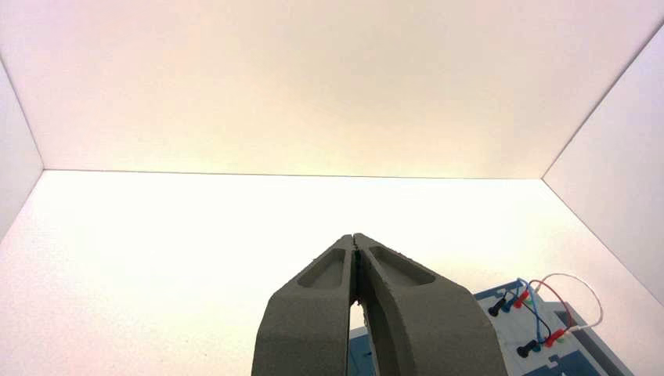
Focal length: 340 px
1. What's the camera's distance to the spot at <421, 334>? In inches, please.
About 2.8in from the camera.
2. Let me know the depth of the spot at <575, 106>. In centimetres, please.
Depth: 74.3cm.
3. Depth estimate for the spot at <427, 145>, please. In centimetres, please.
It's 73.1cm away.
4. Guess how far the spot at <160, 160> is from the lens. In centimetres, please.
Close to 62.6cm.
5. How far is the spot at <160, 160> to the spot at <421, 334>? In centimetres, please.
Approximately 65.4cm.
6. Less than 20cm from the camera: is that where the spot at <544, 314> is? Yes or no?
No
